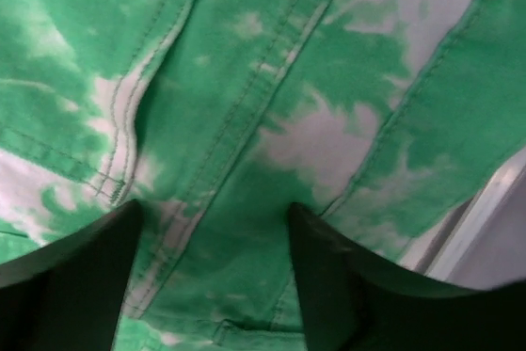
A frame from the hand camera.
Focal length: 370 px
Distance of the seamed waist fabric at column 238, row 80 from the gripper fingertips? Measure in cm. 5.5
